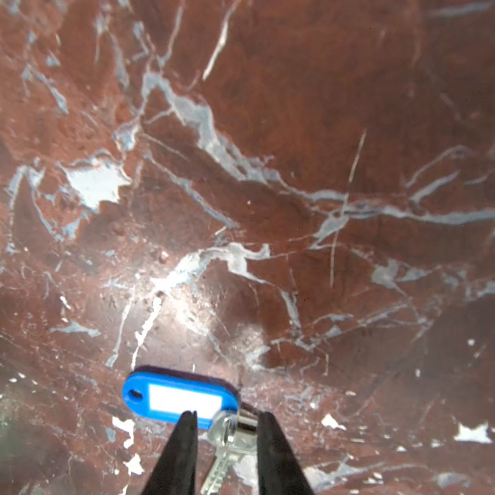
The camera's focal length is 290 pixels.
Query: What's the fingertip-to-target distance if the target is the silver key at 232,433? Measure in cm. Number only.
Result: 2.6
Query: What's the fingertip-to-target distance if the target is the bright-blue plastic key tag? Measure in cm. Number only.
Result: 3.5
